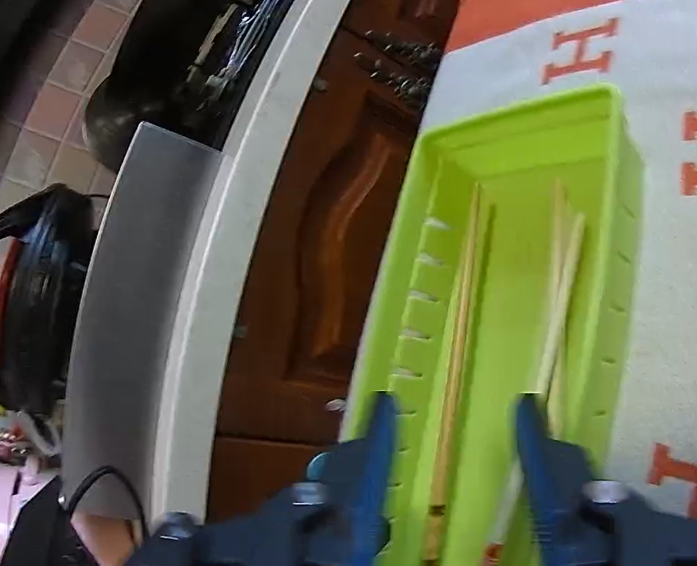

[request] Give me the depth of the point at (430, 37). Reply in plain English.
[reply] From where the picture was taken, the point at (430, 37) is about 48.8 cm away.
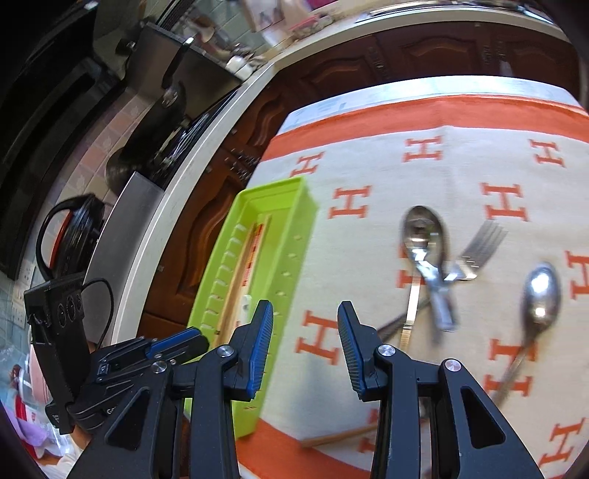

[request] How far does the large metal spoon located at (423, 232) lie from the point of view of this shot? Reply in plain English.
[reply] From the viewpoint of this photo, the large metal spoon located at (423, 232) is 18.0 cm away.
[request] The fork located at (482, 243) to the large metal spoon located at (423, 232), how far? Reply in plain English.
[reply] A straight line from the fork located at (482, 243) to the large metal spoon located at (423, 232) would be 5.8 cm long.
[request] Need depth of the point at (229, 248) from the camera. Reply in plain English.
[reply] Along the camera's viewing axis, the point at (229, 248) is 29.4 cm out.
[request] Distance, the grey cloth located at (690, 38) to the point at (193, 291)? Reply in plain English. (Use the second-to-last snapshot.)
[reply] Going straight from the grey cloth located at (690, 38) to the point at (193, 291) covers 37.9 cm.
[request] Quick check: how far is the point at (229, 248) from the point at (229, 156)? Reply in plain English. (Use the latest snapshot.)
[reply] The 3D distance between the point at (229, 248) and the point at (229, 156) comes to 32.1 cm.
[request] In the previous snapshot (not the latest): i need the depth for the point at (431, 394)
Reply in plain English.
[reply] The z-distance from the camera to the point at (431, 394) is 23.4 cm.
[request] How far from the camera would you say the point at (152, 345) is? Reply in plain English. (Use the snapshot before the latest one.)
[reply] The point at (152, 345) appears at a camera distance of 38.9 cm.
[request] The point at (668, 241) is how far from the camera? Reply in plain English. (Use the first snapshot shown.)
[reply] The scene depth at the point at (668, 241) is 15.3 cm.
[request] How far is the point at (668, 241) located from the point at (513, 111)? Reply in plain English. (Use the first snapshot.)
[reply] Straight-line distance, the point at (668, 241) to the point at (513, 111): 9.2 cm.
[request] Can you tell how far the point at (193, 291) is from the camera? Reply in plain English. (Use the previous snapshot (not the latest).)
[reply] The point at (193, 291) has a depth from the camera of 35.4 cm.
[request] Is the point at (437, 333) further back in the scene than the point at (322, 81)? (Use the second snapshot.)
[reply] Nope
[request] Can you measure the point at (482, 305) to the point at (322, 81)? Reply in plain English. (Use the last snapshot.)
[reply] The point at (322, 81) lies at a distance from the point at (482, 305) of about 80.0 cm.
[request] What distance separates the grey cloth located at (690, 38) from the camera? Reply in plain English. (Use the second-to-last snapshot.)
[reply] As far as I can tell, the grey cloth located at (690, 38) is 15.7 cm from the camera.
